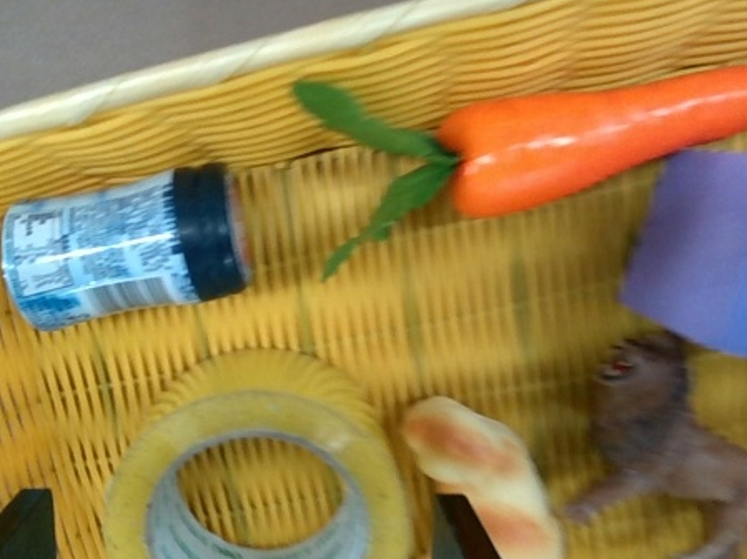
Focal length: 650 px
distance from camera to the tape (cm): 29
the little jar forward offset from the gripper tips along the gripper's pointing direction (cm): 6
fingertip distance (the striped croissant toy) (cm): 12
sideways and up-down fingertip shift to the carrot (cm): right: 12, up: 10
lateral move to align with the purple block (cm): right: 15
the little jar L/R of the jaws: left
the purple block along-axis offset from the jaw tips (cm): 4
